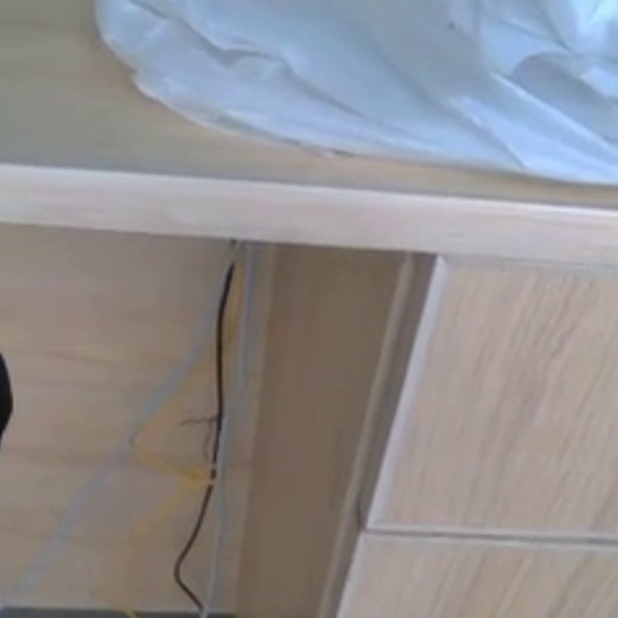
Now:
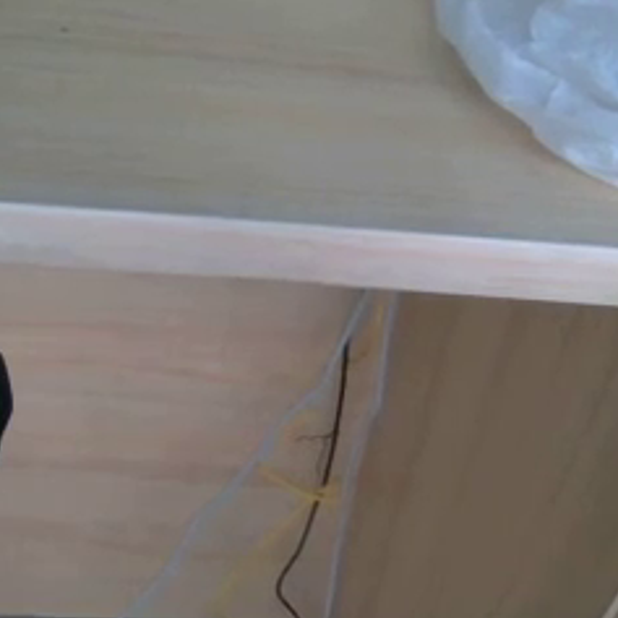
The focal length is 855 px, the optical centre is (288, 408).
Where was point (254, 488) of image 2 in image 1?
[144, 473]
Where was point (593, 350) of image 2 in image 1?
[333, 310]
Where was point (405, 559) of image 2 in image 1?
[261, 537]
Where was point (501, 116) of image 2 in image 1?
[123, 60]
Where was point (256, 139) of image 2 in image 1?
out of view
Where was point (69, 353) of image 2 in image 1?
out of view
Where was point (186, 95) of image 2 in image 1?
out of view
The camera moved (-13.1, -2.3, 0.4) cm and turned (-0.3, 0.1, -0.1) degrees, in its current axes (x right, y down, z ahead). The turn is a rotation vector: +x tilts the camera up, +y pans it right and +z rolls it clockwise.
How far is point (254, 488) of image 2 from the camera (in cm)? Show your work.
In image 1: (144, 473)
Lens distortion: small
Without the rotation = (144, 473) rotated by (0.3, -0.1, 0.1) degrees = (142, 468)
Parallax in x = 142 - 254 = -112 px
Pixels from centre = 142 - 288 = -146 px
Depth = (focal length · move right - pixels from centre · move ahead) / parallax = (855 · (-13.1) - (-146) · 0.4) / (-112) = (-11200.5 - (-58.4)) / (-112) = -11142.1 / (-112) = 99.5 cm
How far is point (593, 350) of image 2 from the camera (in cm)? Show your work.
In image 1: (333, 310)
Lens distortion: small
Without the rotation = (333, 310) rotated by (0.3, -0.1, 0.1) degrees = (332, 306)
Parallax in x = 332 - 593 = -261 px
Pixels from centre = 332 - 288 = 44 px
Depth = (focal length · move right - pixels from centre · move ahead) / parallax = (855 · (-13.1) - 44 · 0.4) / (-261) = (-11200.5 - 17.6) / (-261) = -11218.1 / (-261) = 43.0 cm
